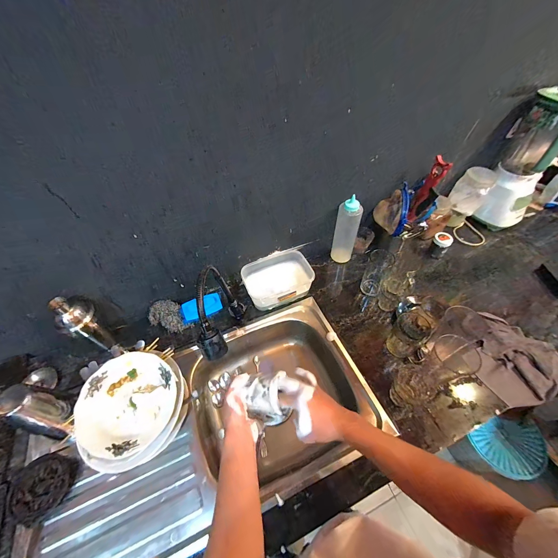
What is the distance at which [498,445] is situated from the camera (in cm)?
106.9

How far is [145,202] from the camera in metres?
0.524

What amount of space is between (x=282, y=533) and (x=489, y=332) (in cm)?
68.2

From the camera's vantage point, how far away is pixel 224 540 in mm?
335

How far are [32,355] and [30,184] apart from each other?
1.594ft

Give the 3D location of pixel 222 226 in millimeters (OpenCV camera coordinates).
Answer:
(-142, -132, 648)

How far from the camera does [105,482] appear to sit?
1.719 feet

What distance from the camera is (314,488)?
50.5 centimetres

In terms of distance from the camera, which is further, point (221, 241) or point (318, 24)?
point (221, 241)

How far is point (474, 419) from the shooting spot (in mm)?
583

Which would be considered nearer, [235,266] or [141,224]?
[141,224]

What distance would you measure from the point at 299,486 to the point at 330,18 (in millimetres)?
836

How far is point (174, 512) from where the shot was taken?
49.2 cm

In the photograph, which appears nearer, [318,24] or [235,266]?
[318,24]

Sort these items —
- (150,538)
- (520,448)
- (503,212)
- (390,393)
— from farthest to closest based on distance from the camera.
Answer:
(520,448) > (503,212) > (390,393) > (150,538)

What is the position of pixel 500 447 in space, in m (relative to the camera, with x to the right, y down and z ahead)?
(0.918, 0.699, 1.063)

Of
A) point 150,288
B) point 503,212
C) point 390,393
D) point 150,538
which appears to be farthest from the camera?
point 503,212

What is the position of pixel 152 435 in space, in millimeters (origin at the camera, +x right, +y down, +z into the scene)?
(-238, 295, 483)

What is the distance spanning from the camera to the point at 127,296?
0.699 m

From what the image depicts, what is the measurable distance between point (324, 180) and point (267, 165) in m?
0.184

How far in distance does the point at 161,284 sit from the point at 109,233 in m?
0.196

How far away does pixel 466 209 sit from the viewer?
92.7 centimetres

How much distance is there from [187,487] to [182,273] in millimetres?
484
